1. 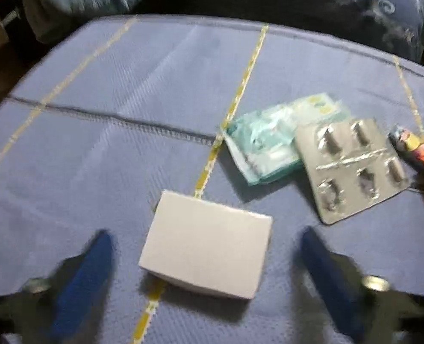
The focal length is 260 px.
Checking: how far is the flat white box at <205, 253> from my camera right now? ~0.100 m.
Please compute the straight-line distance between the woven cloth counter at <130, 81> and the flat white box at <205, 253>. ~0.162 m.
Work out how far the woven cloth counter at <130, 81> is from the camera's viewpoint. ~0.202 m.
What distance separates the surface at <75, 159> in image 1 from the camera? ~0.157 m.
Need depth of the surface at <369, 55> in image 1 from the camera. ~0.233 m.
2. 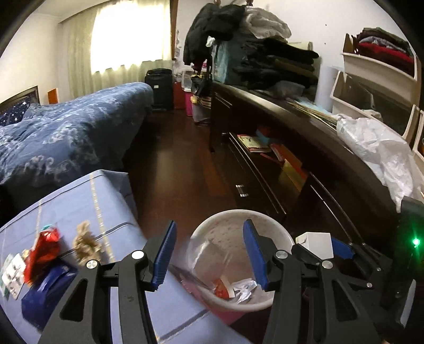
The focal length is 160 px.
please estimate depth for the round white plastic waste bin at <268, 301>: ~0.203 m.
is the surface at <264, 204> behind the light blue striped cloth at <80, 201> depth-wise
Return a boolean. True
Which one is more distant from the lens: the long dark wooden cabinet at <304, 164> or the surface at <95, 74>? The surface at <95, 74>.
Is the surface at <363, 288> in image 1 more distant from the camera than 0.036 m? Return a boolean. True
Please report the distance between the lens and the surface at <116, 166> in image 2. ~0.833 m.
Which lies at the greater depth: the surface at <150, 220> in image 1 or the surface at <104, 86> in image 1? The surface at <104, 86> in image 1.
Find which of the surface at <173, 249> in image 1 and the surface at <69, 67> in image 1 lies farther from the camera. The surface at <69, 67> in image 1.
